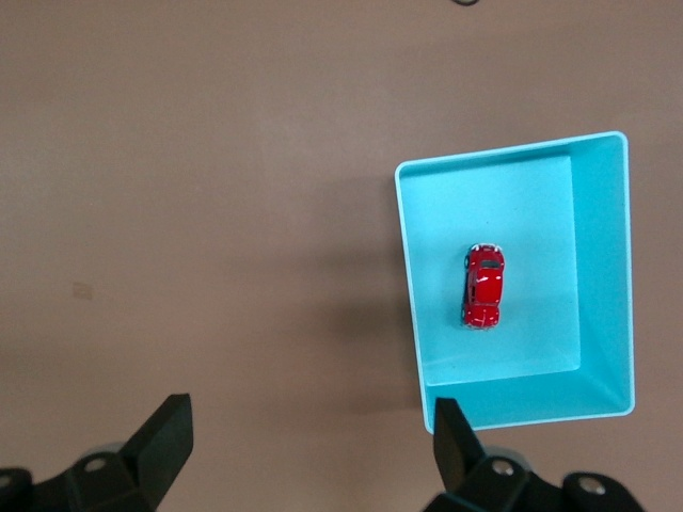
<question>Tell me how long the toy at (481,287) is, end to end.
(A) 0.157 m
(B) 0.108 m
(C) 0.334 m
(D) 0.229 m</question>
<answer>(B) 0.108 m</answer>
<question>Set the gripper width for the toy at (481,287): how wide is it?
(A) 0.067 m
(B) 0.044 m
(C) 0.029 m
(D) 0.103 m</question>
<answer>(B) 0.044 m</answer>
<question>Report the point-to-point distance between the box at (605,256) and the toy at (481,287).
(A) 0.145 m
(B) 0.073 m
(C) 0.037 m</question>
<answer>(A) 0.145 m</answer>
